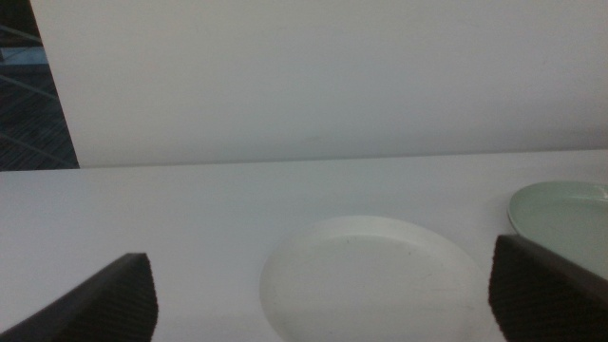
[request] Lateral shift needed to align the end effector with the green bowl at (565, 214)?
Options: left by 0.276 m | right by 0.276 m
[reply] right by 0.276 m
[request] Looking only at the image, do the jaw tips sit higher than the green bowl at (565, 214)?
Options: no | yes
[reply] no
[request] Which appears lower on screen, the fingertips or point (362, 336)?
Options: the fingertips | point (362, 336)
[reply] point (362, 336)
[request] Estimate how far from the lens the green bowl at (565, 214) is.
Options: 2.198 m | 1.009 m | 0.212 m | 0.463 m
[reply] 0.463 m
